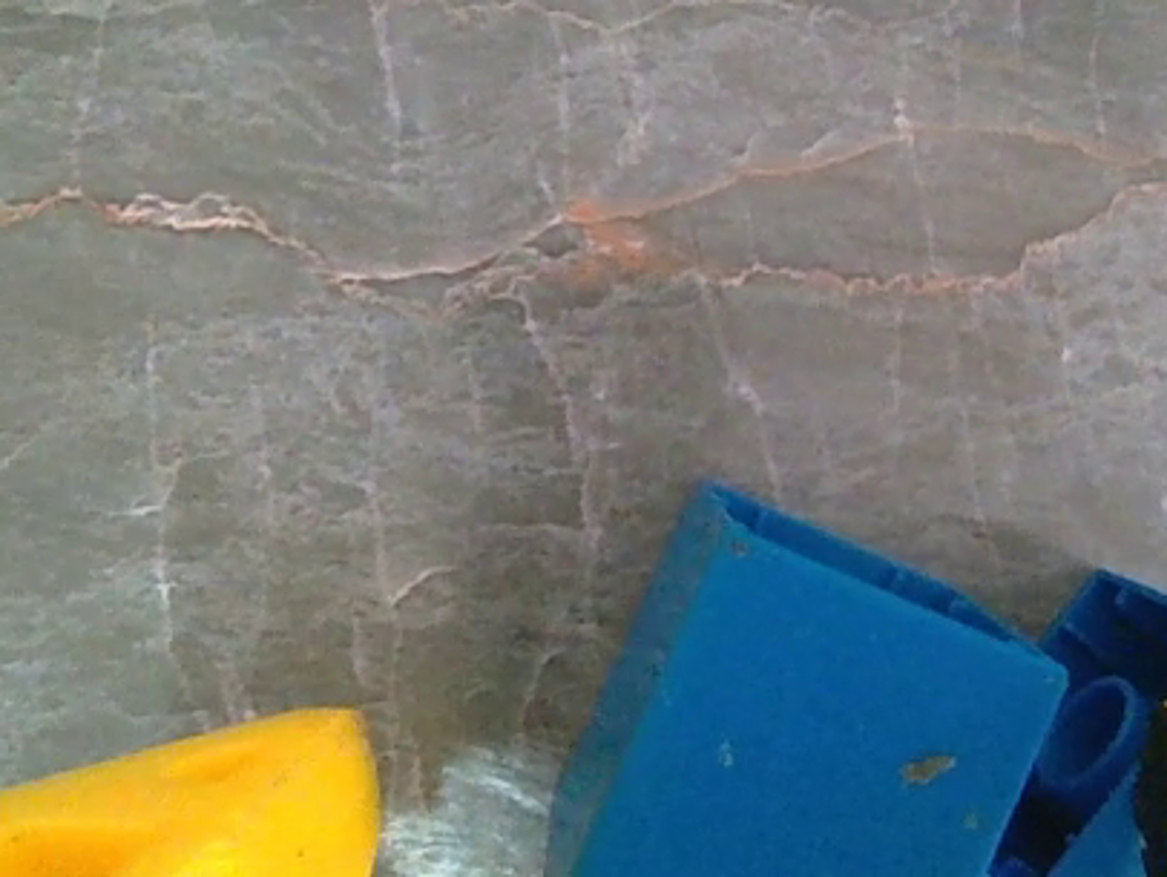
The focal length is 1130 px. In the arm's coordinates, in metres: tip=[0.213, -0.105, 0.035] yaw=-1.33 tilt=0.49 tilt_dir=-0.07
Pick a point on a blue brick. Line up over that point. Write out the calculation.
Blue brick: at (789, 789)
Spot straight below the gripper: (744, 763)
Offset right in the picture ≈ 0.003 m
Offset up in the picture ≈ -0.001 m
Picture right, in the arm's axes = (cos(yaw), sin(yaw)) = (cos(-1.33), sin(-1.33)) = (0.238, -0.971)
Picture up, in the arm's axes = (-sin(yaw), cos(yaw)) = (0.971, 0.238)
Move = offset right × picture right + offset up × picture up = 0.003 × (0.238, -0.971) + (-0.001) × (0.971, 0.238) = (0.000, -0.003) m
Goal = tip + move = (0.213, -0.105) + (0.000, -0.003) = (0.213, -0.108) m
Length of the move = √(0.000² + (-0.003)²) = 0.003 m
Lined up before the move (within 0.02 m)? 0.003 < 0.02, so yes
